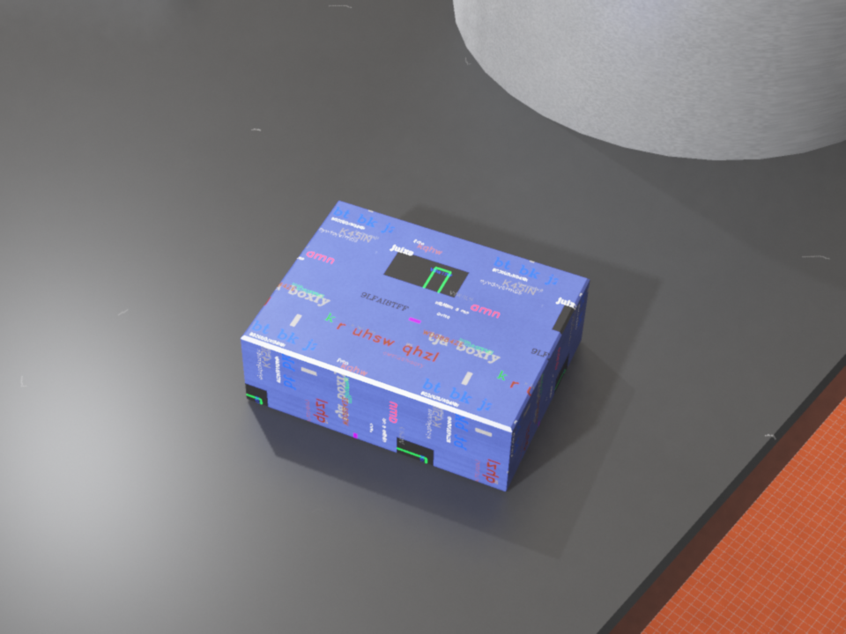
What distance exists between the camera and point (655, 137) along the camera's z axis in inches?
21.64

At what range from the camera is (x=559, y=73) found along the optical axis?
0.55 m

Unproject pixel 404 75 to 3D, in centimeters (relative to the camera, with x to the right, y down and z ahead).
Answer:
(-0.7, -9.3, 58.4)

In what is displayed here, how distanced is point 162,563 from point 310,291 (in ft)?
0.31

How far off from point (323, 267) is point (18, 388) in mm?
103

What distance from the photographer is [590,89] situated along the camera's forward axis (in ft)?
1.79

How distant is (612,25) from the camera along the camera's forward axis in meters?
0.52

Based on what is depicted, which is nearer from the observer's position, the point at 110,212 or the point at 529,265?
the point at 529,265

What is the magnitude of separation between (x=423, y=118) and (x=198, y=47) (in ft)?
0.32

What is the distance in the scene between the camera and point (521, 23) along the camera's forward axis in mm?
549

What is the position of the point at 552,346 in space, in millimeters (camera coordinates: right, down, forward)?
(38, 9, 448)

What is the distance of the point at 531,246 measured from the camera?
1.705 ft

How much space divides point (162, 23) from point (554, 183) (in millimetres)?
177

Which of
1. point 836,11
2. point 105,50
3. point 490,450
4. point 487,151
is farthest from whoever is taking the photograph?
point 105,50

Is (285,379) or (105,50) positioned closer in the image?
(285,379)

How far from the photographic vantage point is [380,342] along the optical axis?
0.45 m

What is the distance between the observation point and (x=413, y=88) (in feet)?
1.90
